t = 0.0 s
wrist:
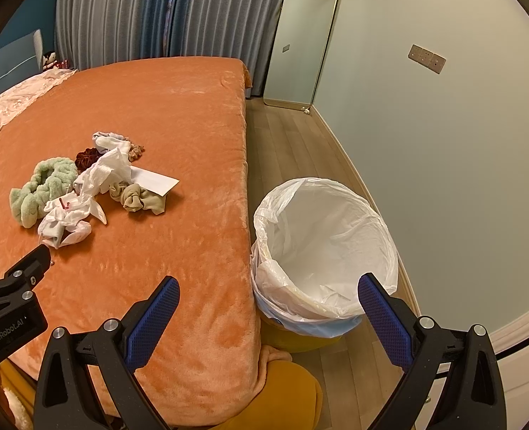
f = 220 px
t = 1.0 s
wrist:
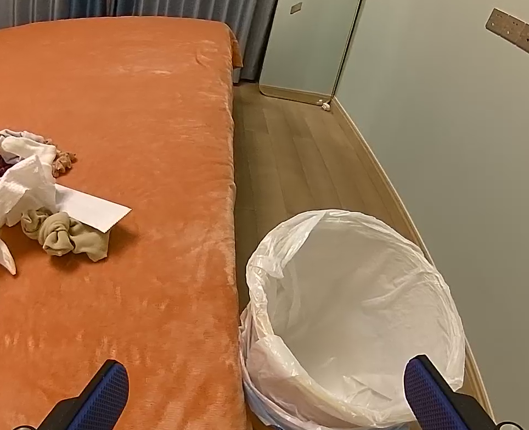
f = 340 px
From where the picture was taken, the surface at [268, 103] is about 200.6 cm away.
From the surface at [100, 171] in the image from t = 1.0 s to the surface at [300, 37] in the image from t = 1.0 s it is 190.2 cm.
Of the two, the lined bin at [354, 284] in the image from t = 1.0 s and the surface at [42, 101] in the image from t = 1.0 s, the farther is the surface at [42, 101] in the image from t = 1.0 s.
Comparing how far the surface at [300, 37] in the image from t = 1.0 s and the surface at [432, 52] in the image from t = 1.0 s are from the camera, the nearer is the surface at [432, 52] in the image from t = 1.0 s.
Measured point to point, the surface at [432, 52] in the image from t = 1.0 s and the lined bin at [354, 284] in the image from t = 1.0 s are 122.6 cm apart.
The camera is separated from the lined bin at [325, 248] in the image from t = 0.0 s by 50.3 cm.
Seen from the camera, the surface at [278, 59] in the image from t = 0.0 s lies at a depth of 169.4 cm.
